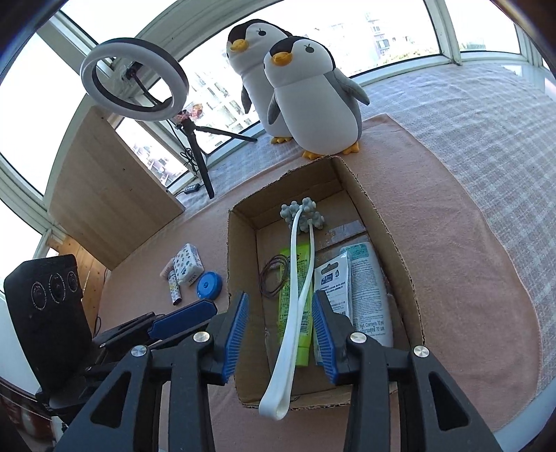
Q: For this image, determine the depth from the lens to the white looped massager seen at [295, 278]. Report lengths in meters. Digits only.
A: 0.194
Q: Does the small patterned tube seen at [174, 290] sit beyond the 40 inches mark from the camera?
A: No.
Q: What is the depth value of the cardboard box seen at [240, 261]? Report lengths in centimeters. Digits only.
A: 27.3
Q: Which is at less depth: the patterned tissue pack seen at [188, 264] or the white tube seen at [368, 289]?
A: white tube
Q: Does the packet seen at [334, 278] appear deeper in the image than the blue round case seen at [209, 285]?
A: No.
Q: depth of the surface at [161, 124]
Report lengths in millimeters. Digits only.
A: 444
